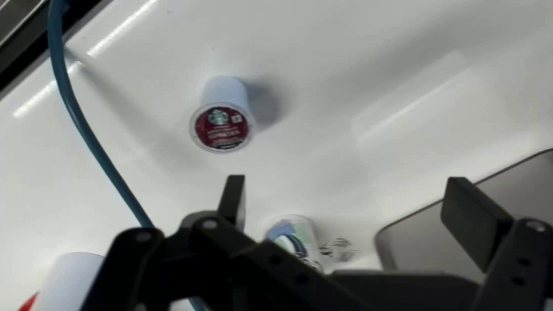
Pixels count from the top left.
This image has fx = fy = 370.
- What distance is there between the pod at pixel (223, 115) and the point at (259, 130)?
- ~8.0 cm
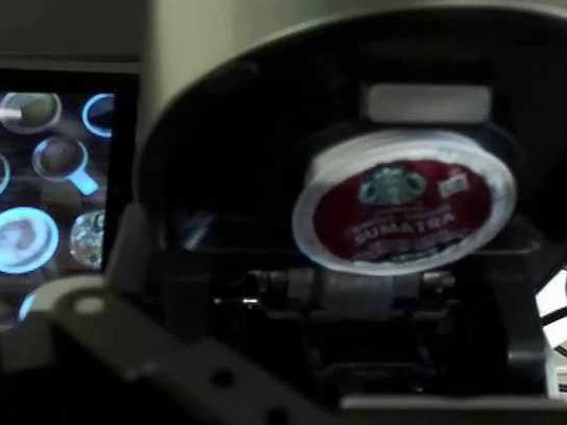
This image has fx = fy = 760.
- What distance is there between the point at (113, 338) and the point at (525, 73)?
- ~9.9 cm
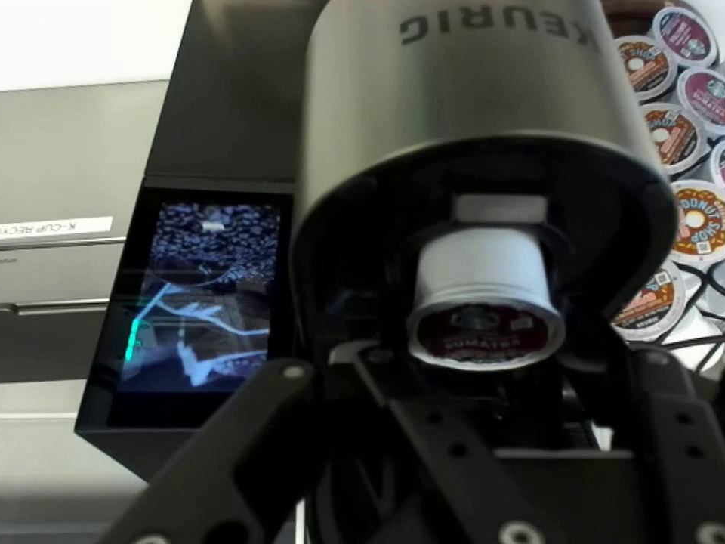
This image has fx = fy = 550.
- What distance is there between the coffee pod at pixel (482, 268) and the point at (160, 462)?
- ~17.7 cm
